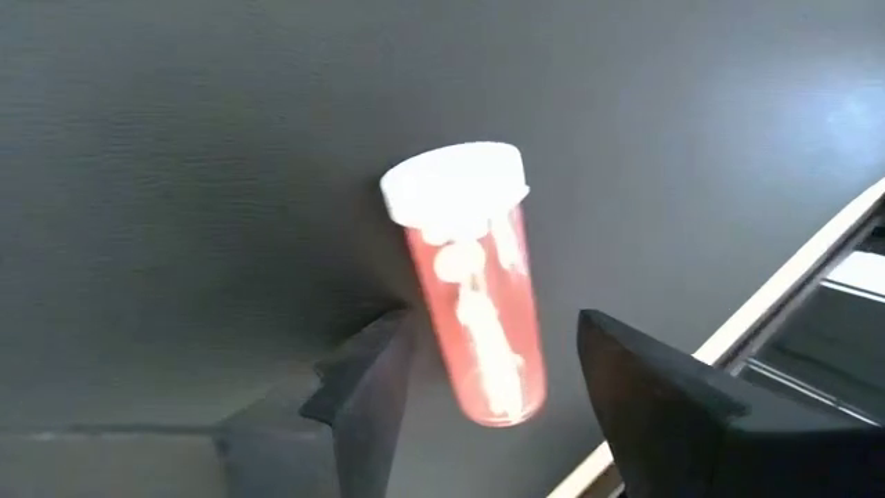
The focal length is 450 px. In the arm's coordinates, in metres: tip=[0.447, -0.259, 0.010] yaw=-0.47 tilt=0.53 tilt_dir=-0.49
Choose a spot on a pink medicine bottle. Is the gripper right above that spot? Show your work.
Pink medicine bottle: pixel (473, 318)
Spot straight below the gripper: (487, 331)
Offset right in the image ~ -0.009 m
Offset up in the image ~ 0.008 m
Image right, in the arm's axes = (cos(yaw), sin(yaw)) = (cos(-0.47), sin(-0.47)) = (0.892, -0.453)
Image up, in the arm's axes = (-sin(yaw), cos(yaw)) = (0.453, 0.892)
Move = offset right * image right + offset up * image up = -0.009 * (0.892, -0.453) + 0.008 * (0.453, 0.892) = (-0.004, 0.011) m
New position = tip + move = (0.447, -0.259) + (-0.004, 0.011) = (0.443, -0.248) m
Distance to move = sqrt((-0.004)**2 + 0.011**2) = 0.012 m
Lined up (within 0.02 m)? 0.012 < 0.02, so yes
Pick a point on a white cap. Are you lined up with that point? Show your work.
White cap: pixel (452, 181)
Spot straight below the gripper: (487, 331)
Offset right in the image ~ -0.011 m
Offset up in the image ~ 0.038 m
Image right, in the arm's axes = (cos(yaw), sin(yaw)) = (cos(-0.47), sin(-0.47)) = (0.892, -0.453)
Image up, in the arm's axes = (-sin(yaw), cos(yaw)) = (0.453, 0.892)
Move = offset right * image right + offset up * image up = -0.011 * (0.892, -0.453) + 0.038 * (0.453, 0.892) = (0.007, 0.039) m
New position = tip + move = (0.447, -0.259) + (0.007, 0.039) = (0.454, -0.220) m
Distance to move = sqrt(0.007**2 + 0.039**2) = 0.040 m
Lined up (within 0.02 m)? 0.040 >= 0.02, so no
